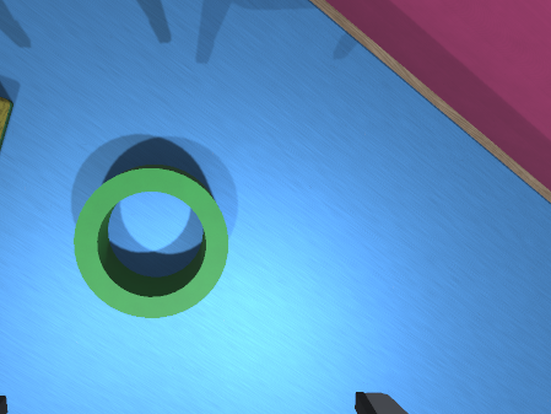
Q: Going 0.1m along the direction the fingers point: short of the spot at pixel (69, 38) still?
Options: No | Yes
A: Yes
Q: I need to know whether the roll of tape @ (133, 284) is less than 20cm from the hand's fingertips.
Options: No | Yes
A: No
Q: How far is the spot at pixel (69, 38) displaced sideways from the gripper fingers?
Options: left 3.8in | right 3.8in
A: left 3.8in
